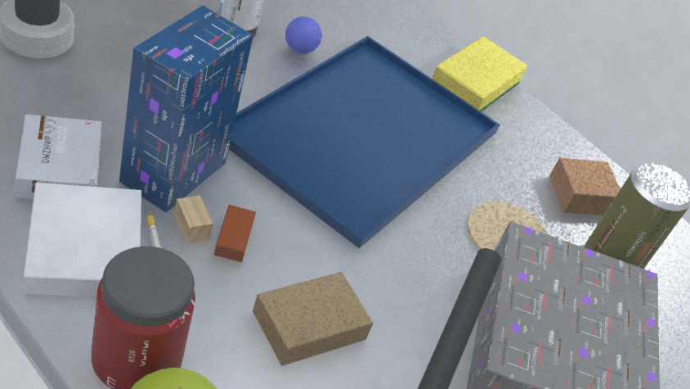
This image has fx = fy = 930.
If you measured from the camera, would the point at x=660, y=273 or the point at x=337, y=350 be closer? the point at x=337, y=350
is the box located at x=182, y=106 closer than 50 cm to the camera no
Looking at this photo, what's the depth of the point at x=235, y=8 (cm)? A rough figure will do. roughly 110 cm
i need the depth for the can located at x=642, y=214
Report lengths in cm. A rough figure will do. roughly 93 cm
